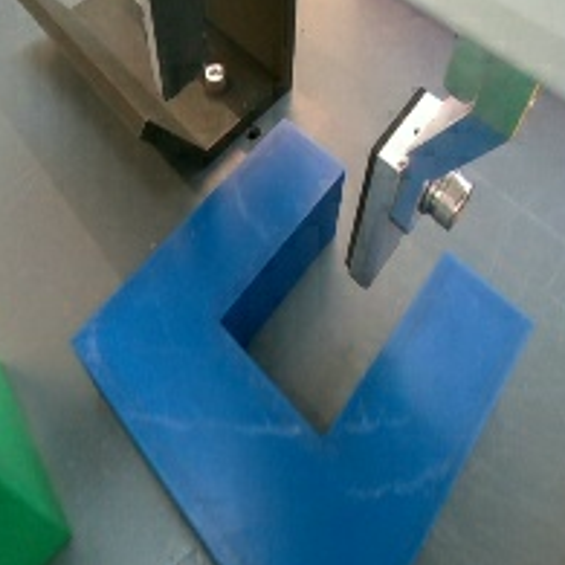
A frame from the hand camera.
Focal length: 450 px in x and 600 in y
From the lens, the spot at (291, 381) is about 163 mm away.
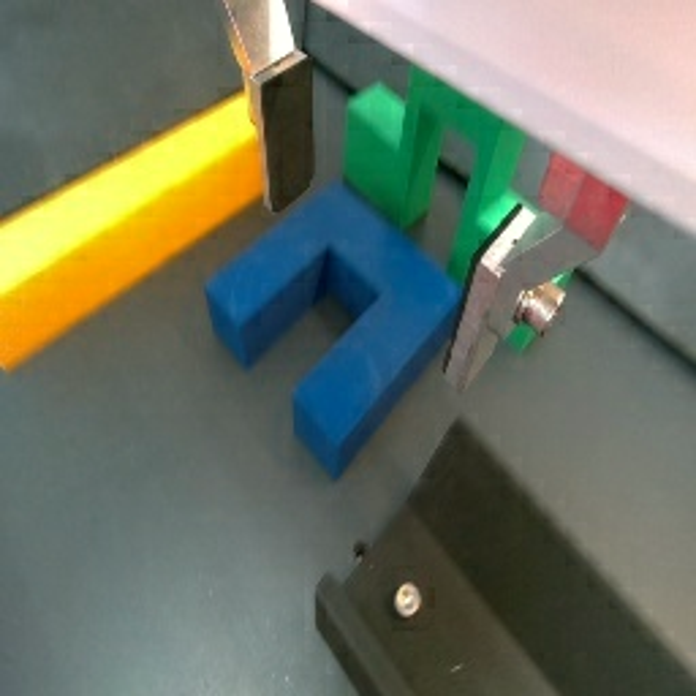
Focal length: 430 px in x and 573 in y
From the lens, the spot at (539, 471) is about 218 mm away.
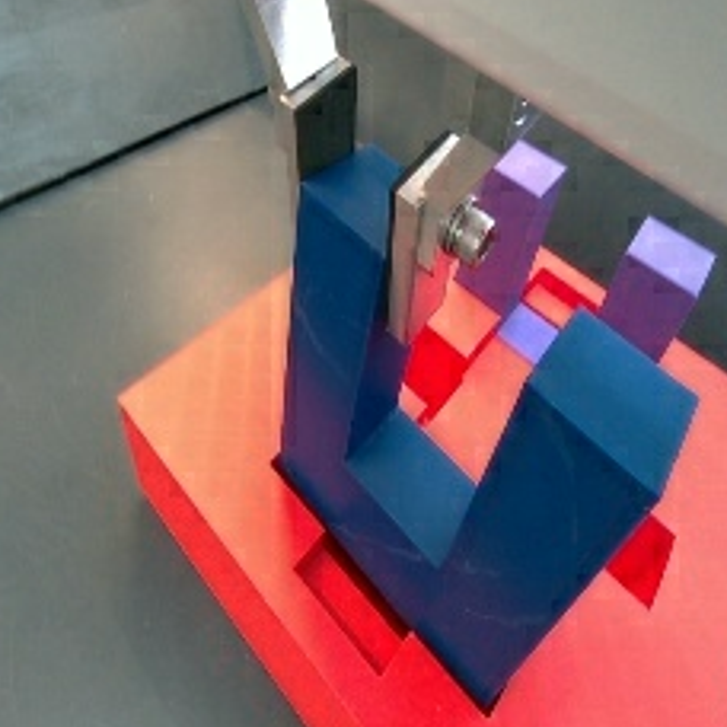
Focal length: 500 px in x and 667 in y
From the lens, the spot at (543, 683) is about 167 mm away.
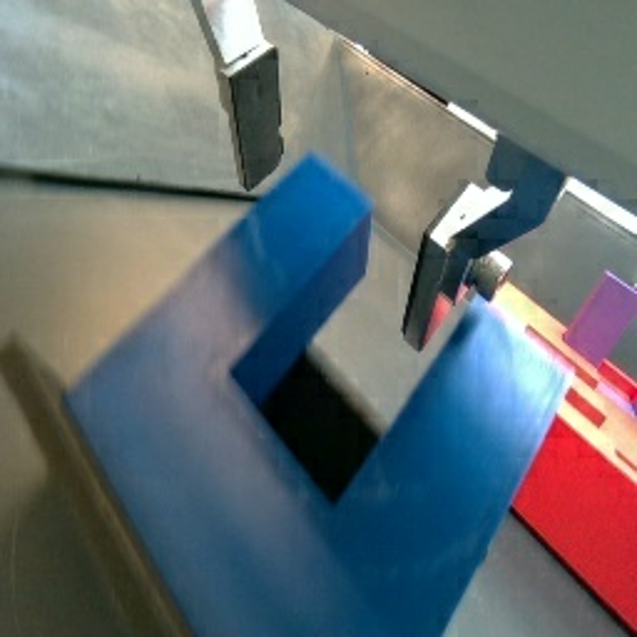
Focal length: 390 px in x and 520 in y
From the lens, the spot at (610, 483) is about 198 mm away.
